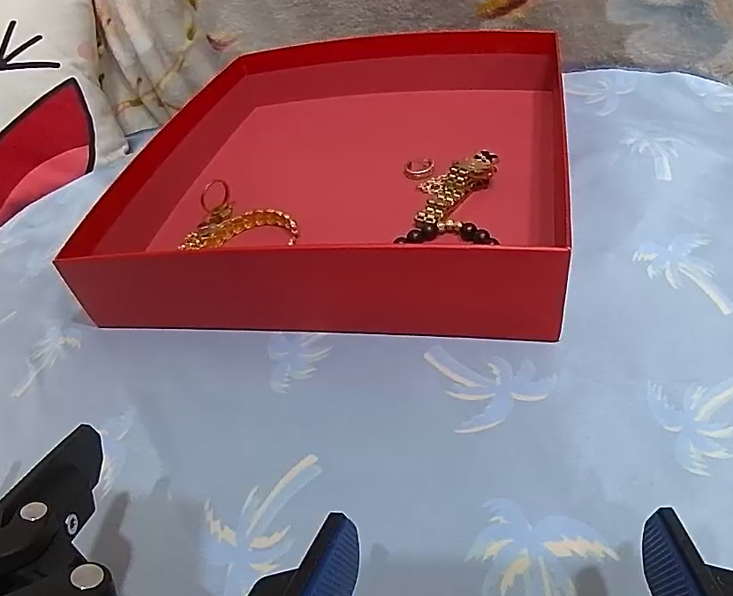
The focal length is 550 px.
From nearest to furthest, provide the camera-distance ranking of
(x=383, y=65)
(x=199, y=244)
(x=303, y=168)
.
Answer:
(x=199, y=244) < (x=303, y=168) < (x=383, y=65)

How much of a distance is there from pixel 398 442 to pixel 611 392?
7.9 cm

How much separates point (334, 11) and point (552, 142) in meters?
0.22

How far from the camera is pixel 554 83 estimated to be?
32.8 centimetres

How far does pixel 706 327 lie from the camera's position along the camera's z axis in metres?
0.20

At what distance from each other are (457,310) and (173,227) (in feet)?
0.67

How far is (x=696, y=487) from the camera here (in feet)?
0.46

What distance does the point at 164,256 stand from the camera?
0.732 feet

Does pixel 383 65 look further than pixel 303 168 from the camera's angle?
Yes

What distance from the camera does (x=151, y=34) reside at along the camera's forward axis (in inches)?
19.22

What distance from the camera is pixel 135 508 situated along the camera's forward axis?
0.17m

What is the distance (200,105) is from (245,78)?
0.07m

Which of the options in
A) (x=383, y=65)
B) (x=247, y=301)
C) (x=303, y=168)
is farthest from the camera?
(x=383, y=65)

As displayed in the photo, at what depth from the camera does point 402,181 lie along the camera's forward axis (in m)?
0.31

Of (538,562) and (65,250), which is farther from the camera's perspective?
(65,250)

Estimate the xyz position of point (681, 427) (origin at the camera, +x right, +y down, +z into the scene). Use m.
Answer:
(0.107, 0.043, 0.161)

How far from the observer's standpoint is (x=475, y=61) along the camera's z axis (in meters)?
0.37

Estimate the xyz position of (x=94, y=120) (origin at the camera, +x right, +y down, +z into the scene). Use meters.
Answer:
(-0.277, -0.181, 0.478)

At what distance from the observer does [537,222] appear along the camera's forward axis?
264mm

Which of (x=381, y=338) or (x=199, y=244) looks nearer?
(x=381, y=338)

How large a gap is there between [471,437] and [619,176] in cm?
18.1

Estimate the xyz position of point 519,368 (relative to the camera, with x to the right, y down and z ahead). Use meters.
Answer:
(0.058, 0.026, 0.201)

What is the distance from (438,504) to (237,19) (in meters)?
0.44
